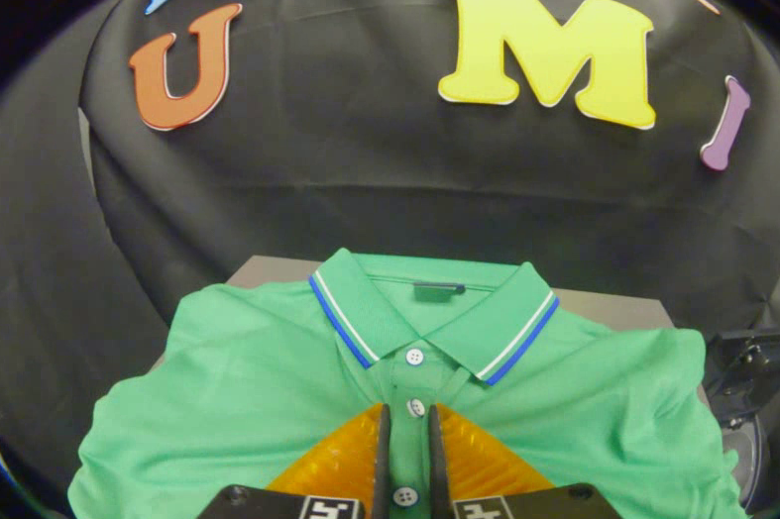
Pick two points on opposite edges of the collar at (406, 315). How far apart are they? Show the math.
True span ≈ 12.2 cm
Edge pixels: (323, 309), (543, 326)
Span in the image = √((543 - 323)² + (326 - 309)²) = 221 px
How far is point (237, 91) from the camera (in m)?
0.36
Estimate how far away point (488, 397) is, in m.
0.14
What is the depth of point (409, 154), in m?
0.45
